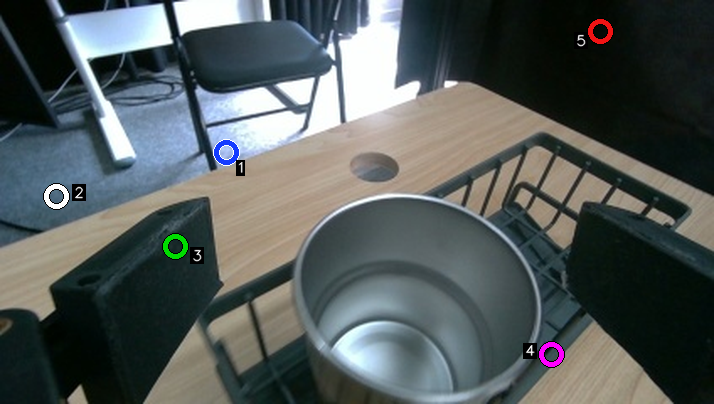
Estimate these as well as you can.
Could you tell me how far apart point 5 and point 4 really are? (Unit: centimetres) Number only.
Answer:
120.0
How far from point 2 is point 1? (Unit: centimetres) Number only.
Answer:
54.7
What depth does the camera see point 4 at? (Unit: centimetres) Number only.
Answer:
22.1
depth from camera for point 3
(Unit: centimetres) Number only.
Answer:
7.0
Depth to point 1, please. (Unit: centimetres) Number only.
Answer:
136.0
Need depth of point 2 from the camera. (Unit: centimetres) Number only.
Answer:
117.2
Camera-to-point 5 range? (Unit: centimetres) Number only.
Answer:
107.0
